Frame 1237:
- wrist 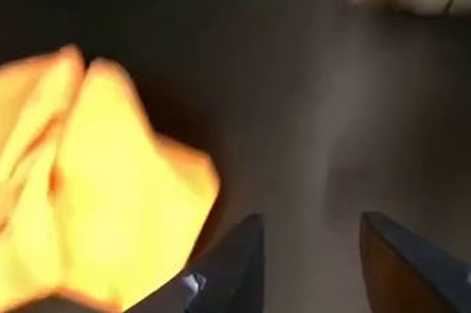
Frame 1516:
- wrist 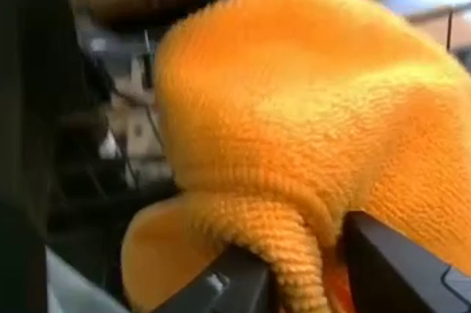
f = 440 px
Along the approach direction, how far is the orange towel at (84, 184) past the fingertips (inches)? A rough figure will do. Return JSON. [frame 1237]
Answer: {"result_in": 6}
